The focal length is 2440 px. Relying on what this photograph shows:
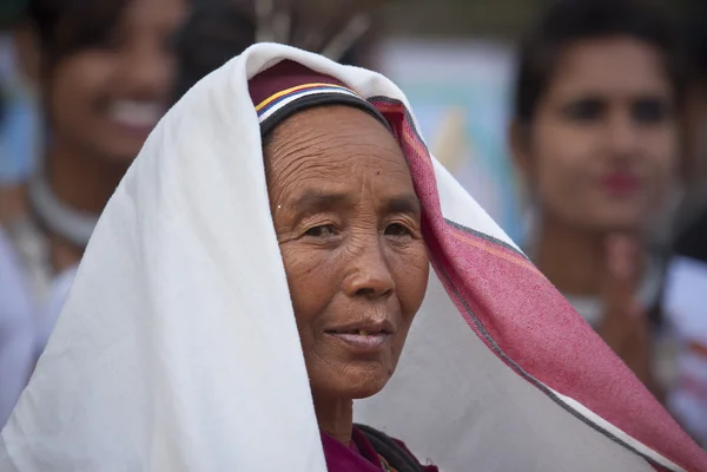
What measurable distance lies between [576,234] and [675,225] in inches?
59.6

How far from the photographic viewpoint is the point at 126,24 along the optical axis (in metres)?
12.2

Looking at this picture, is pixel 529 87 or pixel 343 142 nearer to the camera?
pixel 343 142

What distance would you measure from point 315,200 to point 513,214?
8509 millimetres

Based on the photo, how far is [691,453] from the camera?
527 centimetres

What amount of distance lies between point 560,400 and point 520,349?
191mm

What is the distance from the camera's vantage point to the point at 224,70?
497 cm

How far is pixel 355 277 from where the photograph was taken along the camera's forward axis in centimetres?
468

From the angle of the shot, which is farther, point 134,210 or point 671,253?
point 671,253

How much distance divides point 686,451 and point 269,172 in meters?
1.15

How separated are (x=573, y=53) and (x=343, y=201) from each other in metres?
7.67

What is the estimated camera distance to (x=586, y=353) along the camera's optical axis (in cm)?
521

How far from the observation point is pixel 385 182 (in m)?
4.89

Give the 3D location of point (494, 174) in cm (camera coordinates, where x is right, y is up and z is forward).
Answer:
(77, 34, 1327)

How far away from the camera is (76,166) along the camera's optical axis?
12.7 metres

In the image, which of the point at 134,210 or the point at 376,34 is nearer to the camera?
the point at 134,210

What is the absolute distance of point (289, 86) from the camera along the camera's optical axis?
16.4ft

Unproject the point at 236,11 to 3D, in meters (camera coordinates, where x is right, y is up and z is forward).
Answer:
(-0.56, 1.07, 11.57)

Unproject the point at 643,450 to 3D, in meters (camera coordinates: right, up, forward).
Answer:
(0.63, -0.46, 5.27)

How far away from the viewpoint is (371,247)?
4.78 metres

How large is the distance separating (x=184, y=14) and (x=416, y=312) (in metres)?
6.83
